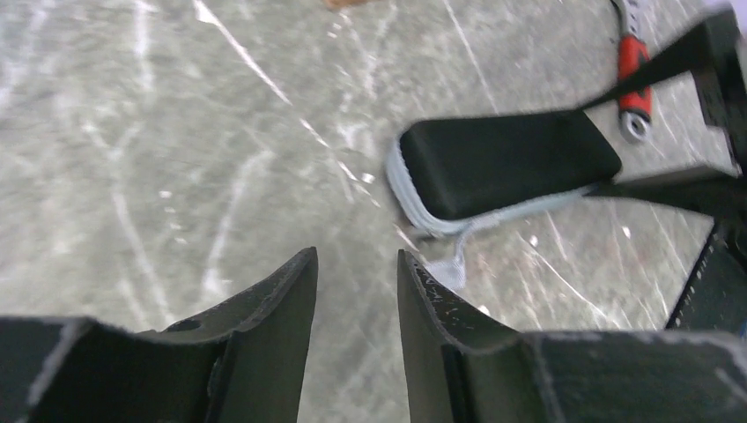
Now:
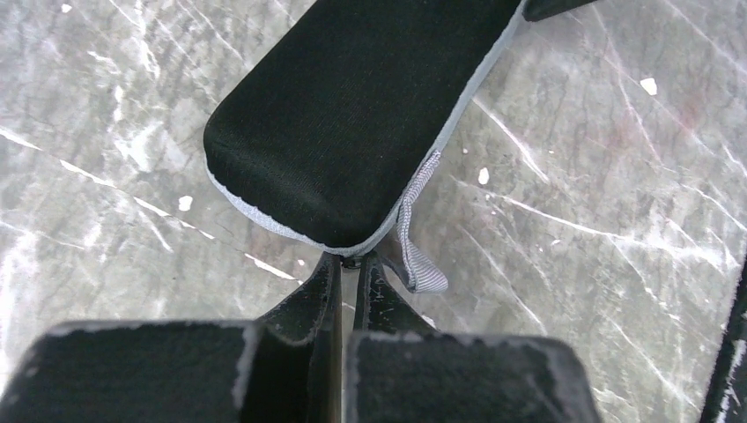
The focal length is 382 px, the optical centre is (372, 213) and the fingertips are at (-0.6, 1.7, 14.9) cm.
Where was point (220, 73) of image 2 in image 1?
[409, 114]
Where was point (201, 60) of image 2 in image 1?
[400, 102]
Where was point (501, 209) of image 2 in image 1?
[539, 263]
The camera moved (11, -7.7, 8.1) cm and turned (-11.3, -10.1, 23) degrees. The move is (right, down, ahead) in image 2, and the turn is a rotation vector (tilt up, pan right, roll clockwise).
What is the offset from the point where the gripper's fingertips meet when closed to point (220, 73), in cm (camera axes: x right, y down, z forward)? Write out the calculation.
Same point in image 1: (409, 114)
Lens distortion: small
With the camera's turn undone = (409, 114) rotated by (11.3, 10.1, -23) degrees = (420, 5)
Disparity in x = 420 − 220 = 200 px
Pixels from centre = 420 − 372 = 48 px
Depth = (focal length × move right − pixels from centre × move ahead) ÷ disparity = (382 × 11 − 48 × 8.1) ÷ 200 = (4202 − 388.8) ÷ 200 = 3813.2 ÷ 200 = 19.1 cm
Right of the camera = (x − centre x) × depth ÷ focal length = (220 − 372) × 19.1 ÷ 382 = -7.6 cm
Down from the camera = (y − centre y) × depth ÷ focal length = (73 − 213) × 19.1 ÷ 382 = -7.0 cm
From the fingertips = (right, down, depth) − fingertips = (-7.6, -7.0, 19.1) − (-0.6, 1.7, 14.9) = (-7.0, -8.7, 4.2) cm
Between the fingers? no
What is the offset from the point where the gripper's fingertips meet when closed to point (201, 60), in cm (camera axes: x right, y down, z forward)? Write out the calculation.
Same point in image 1: (400, 102)
Lens distortion: small
With the camera's turn undone = (400, 102) rotated by (11.3, 10.1, -23) degrees = (406, -4)
Disparity in x = 406 − 201 = 205 px
Pixels from centre = 406 − 372 = 34 px
Depth = (focal length × move right − pixels from centre × move ahead) ÷ disparity = (382 × 11 − 34 × 8.1) ÷ 205 = (4202 − 275.4) ÷ 205 = 3926.6 ÷ 205 = 19.2 cm
Right of the camera ≈ -8.7 cm
Down from the camera ≈ -7.8 cm
From the fingertips = (right, down, depth) − fingertips = (-8.7, -7.8, 19.2) − (-0.6, 1.7, 14.9) = (-8.1, -9.5, 4.3) cm
Between the fingers? no
